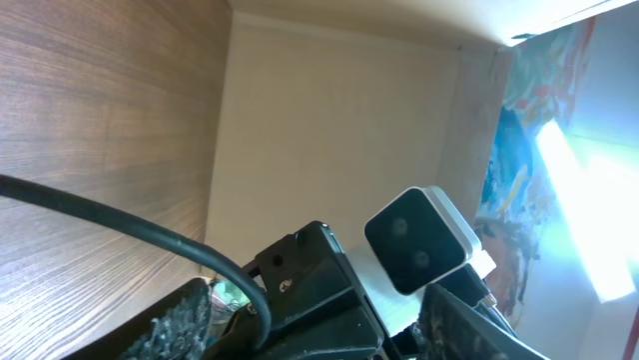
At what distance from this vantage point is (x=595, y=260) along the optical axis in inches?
85.40

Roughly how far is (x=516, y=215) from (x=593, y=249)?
0.511 meters

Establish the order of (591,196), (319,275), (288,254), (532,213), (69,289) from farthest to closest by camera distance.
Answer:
(532,213)
(591,196)
(69,289)
(288,254)
(319,275)

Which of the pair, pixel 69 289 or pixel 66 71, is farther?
pixel 69 289

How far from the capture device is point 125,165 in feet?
1.715

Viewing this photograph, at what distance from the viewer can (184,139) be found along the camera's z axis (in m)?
0.722

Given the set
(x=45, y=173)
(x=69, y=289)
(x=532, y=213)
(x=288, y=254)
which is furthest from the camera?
(x=532, y=213)

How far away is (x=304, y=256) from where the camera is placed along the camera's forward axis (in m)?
0.176

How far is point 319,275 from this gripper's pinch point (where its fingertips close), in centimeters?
5.1

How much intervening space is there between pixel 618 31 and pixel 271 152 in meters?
2.510

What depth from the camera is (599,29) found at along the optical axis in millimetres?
2062

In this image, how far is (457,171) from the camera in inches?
35.52

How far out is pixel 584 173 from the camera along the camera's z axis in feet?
7.063

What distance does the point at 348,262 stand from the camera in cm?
17.5

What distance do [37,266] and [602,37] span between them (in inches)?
115.08

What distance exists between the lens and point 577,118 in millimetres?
2159

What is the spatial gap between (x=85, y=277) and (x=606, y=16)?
2933 millimetres

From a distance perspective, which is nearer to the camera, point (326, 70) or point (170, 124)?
point (170, 124)

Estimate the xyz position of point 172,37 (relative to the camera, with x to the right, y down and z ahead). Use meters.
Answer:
(-0.272, -0.263, 0.590)

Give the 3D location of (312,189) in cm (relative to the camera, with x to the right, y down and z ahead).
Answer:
(-2.4, 2.5, 91.8)

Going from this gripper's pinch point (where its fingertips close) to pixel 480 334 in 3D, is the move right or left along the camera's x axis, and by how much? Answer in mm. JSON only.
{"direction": "right", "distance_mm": 33}

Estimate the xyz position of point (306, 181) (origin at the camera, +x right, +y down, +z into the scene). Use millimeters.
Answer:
(-40, 2, 913)

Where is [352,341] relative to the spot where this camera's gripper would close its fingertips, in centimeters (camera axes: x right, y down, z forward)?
(1.4, 3.1, 3.4)

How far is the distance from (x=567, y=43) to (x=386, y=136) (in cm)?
201.4

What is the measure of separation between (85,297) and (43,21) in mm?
376

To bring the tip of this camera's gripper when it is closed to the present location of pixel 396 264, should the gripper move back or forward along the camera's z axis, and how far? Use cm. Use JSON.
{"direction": "forward", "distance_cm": 6.4}

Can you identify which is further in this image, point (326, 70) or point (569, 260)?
point (569, 260)
